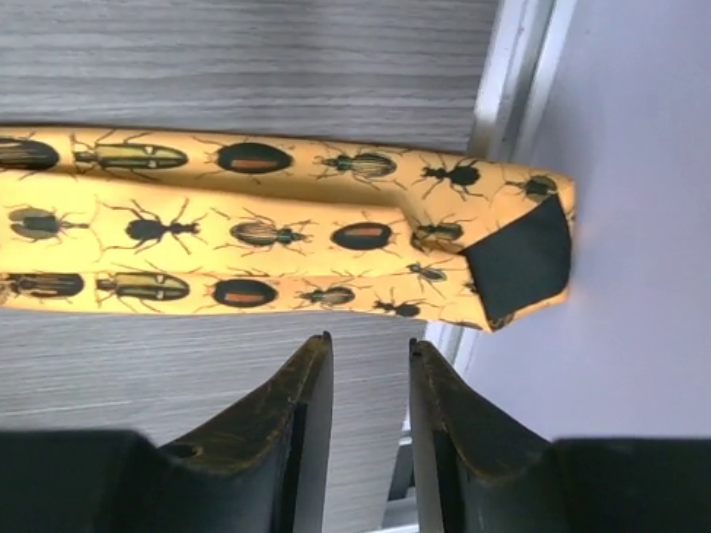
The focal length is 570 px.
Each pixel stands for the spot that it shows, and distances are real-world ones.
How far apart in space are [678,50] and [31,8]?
7.34 inches

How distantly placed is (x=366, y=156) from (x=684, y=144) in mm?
102

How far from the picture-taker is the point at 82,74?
169 mm

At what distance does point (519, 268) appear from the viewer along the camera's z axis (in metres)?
0.235

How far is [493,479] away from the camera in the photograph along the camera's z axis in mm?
44

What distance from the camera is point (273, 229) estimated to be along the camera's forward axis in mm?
197

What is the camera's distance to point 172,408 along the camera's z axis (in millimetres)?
264

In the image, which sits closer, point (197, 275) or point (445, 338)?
point (197, 275)

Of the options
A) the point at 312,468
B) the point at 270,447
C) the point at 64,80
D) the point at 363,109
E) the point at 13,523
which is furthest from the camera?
the point at 363,109

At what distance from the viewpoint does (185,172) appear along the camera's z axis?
0.617 feet

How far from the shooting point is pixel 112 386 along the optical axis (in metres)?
0.247

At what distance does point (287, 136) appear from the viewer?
19.4 cm

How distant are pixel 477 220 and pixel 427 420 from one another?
0.145 m

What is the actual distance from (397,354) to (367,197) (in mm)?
95

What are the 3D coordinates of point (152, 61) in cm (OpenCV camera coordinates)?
(-6.0, -6.0, 17.1)

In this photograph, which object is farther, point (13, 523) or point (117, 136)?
point (117, 136)

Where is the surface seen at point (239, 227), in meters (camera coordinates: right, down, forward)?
(-0.039, -0.013, 0.194)

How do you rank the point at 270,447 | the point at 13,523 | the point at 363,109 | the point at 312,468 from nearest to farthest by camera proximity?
the point at 13,523, the point at 270,447, the point at 312,468, the point at 363,109

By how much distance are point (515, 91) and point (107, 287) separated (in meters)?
0.160

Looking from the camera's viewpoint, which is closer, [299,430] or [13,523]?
[13,523]

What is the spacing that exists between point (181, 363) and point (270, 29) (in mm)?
144

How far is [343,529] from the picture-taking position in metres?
0.369

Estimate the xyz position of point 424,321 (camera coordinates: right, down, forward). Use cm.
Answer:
(3.2, 2.5, 26.4)
